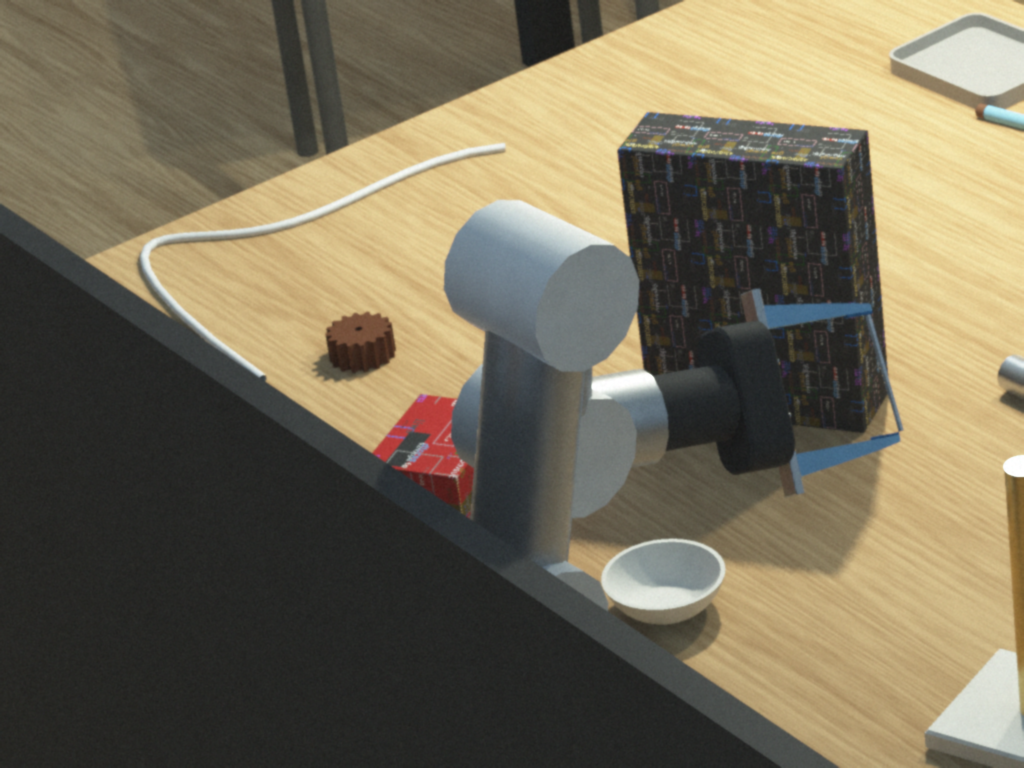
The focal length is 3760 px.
What's the distance from my viewpoint to the bowl located at column 664, row 580 (metres)? Digits only.
Answer:
2.53
What depth does the camera see the box located at column 763, row 234 at (metres)? Digits only.
Answer:
2.61
Looking at this photo, is the spot at column 756, row 565 or the spot at column 518, row 482 farther from where the picture was taken?
Answer:
spot at column 756, row 565
How far back from the lens is the gear located at column 360, row 342 (metres)? Digits only.
Answer:
2.82
Check whether the spot at column 348, row 665 lies at a greater depth than the spot at column 838, row 176. Write 1 for yes and 0 for no.
Answer:
0
need distance the box located at column 763, row 234 to the bowl located at column 664, row 580
Report lengths in metres. Digits only.
Answer:
0.26
Report the depth value at the spot at column 276, row 353. Report lengths in metres. Digits only.
Answer:
2.87
For this image, determine the depth of the spot at column 705, row 451. Report lengths in metres. Digits only.
Answer:
2.67
